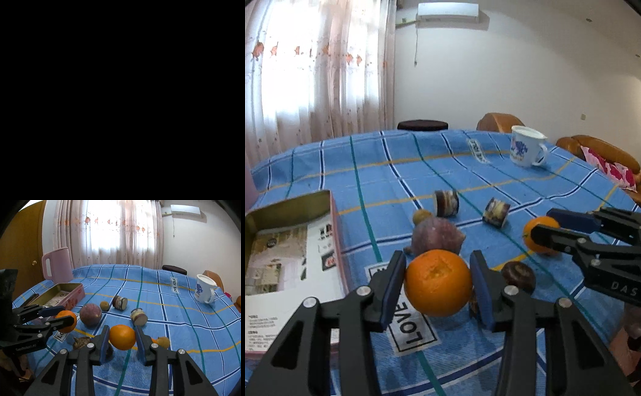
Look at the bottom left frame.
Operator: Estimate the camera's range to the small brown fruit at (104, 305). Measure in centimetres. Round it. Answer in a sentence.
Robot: The small brown fruit at (104, 305) is at a depth of 24 centimetres.
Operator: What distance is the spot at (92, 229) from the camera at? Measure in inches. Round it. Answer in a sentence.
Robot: In this image, the depth of the spot at (92, 229) is roughly 34 inches.
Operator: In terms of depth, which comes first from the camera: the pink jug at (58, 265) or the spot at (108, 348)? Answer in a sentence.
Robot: Of the spot at (108, 348) and the pink jug at (58, 265), the one nearer the lens is the spot at (108, 348).
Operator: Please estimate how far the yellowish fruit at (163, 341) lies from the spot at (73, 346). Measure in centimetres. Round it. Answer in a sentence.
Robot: The direct distance between the yellowish fruit at (163, 341) and the spot at (73, 346) works out to 16 centimetres.
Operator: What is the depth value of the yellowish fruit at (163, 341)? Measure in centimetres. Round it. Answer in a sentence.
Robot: The range from the camera to the yellowish fruit at (163, 341) is 14 centimetres.
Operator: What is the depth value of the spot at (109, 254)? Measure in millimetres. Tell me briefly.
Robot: The spot at (109, 254) sits 1222 millimetres from the camera.
